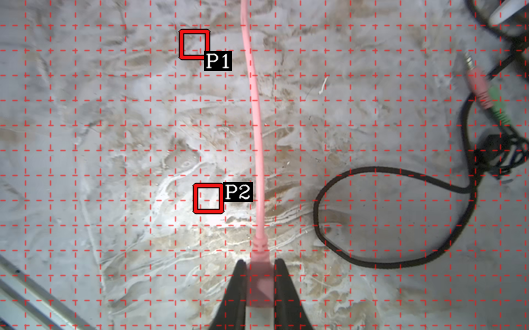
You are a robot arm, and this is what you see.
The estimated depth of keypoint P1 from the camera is 7 in.
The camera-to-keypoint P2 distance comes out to 7 in.
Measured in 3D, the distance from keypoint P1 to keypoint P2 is 6 in.
